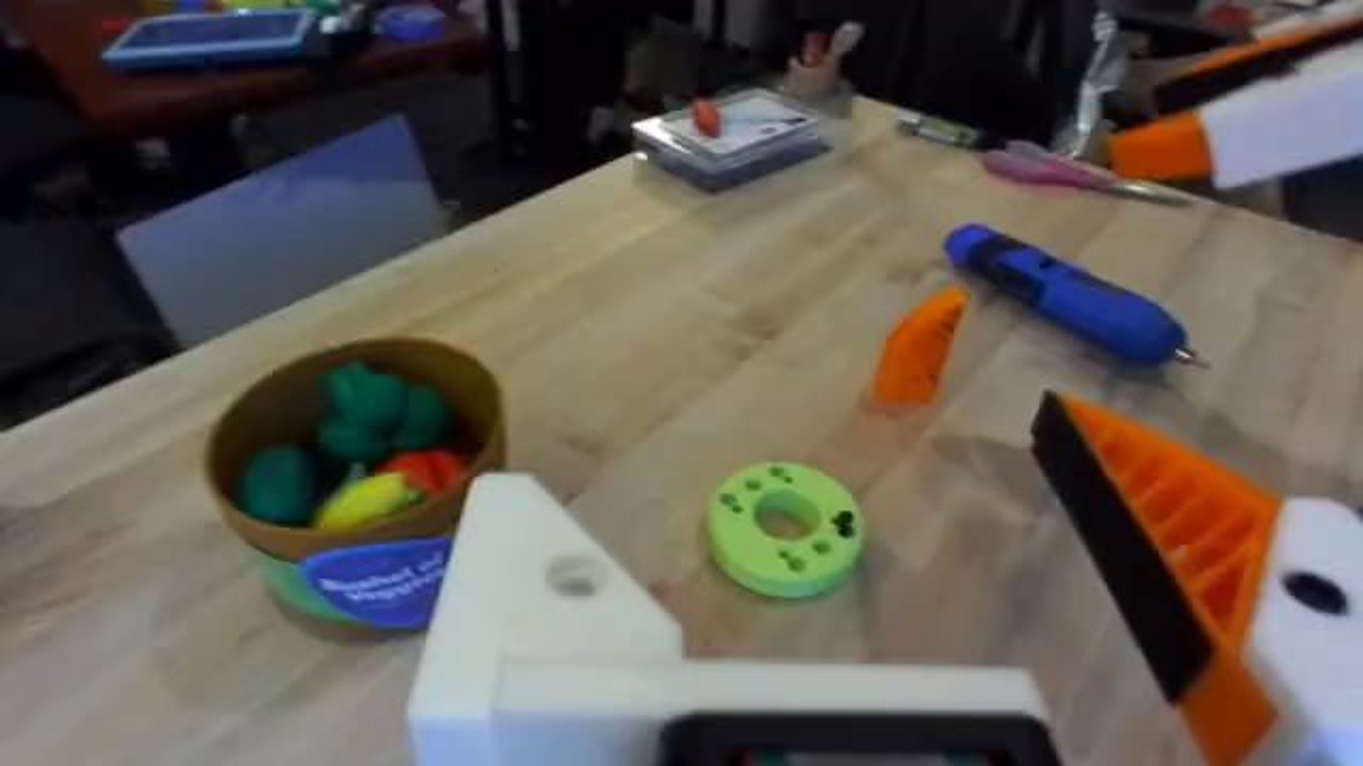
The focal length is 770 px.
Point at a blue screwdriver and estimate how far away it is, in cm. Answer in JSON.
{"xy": [1065, 296], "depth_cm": 60.7}
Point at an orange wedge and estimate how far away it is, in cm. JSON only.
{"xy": [918, 347], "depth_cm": 51.7}
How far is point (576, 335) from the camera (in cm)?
59.9
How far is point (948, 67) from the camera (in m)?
1.847
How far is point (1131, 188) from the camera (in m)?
0.824
